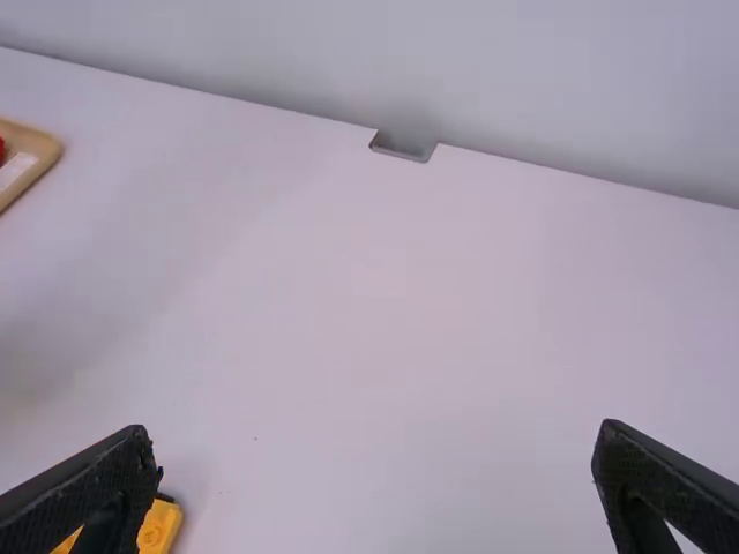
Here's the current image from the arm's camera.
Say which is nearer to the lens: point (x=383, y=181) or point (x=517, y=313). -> point (x=517, y=313)
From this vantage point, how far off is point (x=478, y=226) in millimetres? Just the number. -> 393
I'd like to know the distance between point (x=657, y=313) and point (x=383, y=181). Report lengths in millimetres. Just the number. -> 254
